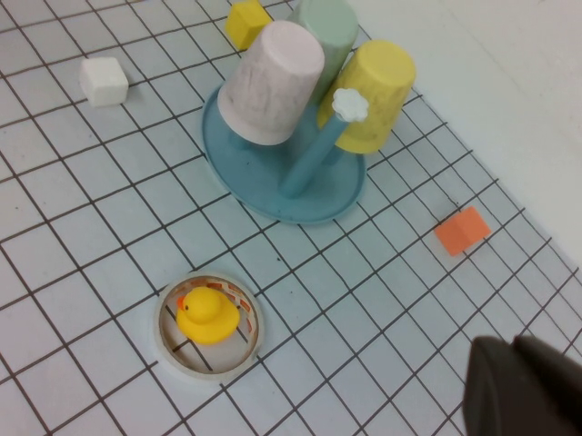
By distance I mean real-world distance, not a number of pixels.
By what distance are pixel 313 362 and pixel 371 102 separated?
9.39 inches

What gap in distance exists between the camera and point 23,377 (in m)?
0.395

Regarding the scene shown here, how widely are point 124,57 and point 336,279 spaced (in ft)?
1.015

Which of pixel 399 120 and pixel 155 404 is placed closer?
pixel 155 404

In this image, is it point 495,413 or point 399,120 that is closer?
point 495,413

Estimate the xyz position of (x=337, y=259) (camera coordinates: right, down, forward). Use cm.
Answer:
(5.4, 3.5, 55.0)

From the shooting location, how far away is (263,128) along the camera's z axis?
50.7 cm

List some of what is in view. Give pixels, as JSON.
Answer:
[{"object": "tape ring", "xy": [210, 323]}]

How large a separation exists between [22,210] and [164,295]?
0.135 metres

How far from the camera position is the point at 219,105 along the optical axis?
20.48 inches

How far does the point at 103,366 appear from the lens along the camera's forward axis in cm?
41.8

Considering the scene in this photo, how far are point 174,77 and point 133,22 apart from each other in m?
0.077

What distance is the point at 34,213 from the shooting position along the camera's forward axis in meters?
0.452

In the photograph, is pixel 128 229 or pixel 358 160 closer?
pixel 128 229

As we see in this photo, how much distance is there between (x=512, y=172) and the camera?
0.694m

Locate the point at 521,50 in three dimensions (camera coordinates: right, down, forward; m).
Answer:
(0.266, -0.196, 0.620)

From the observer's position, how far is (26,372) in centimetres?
39.7

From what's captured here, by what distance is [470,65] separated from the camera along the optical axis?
66.9cm
